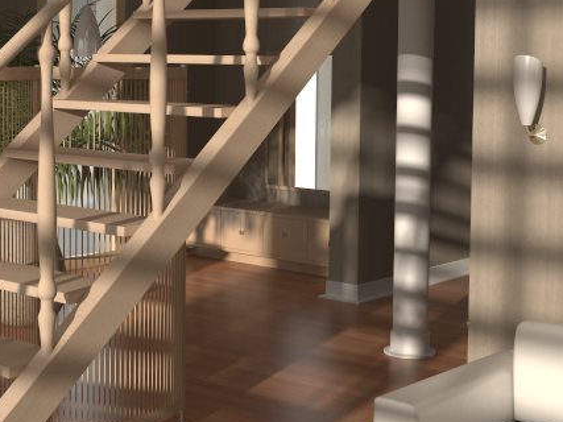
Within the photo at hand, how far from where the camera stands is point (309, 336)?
7.14m

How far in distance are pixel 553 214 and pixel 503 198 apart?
0.74 ft

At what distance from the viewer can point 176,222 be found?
139 inches

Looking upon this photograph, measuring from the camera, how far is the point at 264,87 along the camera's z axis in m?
3.82

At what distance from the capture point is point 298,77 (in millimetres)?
3927

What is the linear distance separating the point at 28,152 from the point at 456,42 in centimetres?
540

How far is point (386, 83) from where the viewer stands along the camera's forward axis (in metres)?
8.19

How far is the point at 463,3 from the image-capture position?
8885 millimetres

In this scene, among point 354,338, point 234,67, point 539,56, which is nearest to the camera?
point 539,56

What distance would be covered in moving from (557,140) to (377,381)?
205 centimetres

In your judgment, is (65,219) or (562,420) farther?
(562,420)

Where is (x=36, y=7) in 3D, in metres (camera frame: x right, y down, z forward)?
(-1.84, -1.53, 8.66)

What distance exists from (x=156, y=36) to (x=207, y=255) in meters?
6.49

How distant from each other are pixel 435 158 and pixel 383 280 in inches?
42.1

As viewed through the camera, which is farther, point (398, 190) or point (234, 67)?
point (234, 67)

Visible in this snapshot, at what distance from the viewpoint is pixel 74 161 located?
391 cm

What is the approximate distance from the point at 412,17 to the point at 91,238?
3.87 metres

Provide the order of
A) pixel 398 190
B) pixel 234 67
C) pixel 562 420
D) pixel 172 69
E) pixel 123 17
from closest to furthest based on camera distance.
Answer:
1. pixel 562 420
2. pixel 172 69
3. pixel 398 190
4. pixel 123 17
5. pixel 234 67

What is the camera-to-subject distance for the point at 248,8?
3.74 m

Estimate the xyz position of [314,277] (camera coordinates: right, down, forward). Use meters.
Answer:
(0.25, 0.51, 9.02)

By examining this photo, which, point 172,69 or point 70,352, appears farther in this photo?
point 172,69

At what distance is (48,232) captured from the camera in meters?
3.18

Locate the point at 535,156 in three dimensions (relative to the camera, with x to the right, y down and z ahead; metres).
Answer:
(1.02, -0.22, 4.67)
